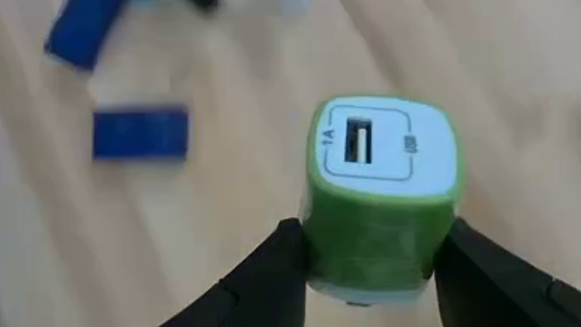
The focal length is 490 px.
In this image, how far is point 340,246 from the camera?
0.09 m

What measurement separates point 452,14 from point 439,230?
0.22 m

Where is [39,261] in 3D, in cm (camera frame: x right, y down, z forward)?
(-17.0, 6.7, 34.8)

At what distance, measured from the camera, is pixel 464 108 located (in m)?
0.26

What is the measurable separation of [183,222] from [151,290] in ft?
0.15

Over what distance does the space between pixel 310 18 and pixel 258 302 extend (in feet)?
0.83

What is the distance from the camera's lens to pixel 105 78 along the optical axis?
1.135 feet

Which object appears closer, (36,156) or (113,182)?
(113,182)

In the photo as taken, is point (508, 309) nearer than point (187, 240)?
Yes

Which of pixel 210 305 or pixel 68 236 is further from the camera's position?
pixel 68 236

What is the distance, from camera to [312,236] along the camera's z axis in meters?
0.09

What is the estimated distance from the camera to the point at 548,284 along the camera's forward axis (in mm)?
70

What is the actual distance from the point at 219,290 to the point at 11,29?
38.2cm

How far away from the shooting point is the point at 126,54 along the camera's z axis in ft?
1.12

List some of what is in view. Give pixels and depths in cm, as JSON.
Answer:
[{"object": "small green cube", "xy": [379, 210], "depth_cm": 8.2}]

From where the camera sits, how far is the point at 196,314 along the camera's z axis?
0.220 feet

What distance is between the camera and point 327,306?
0.908 ft

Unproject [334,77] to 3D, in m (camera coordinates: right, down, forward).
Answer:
(0.027, -0.051, 0.290)
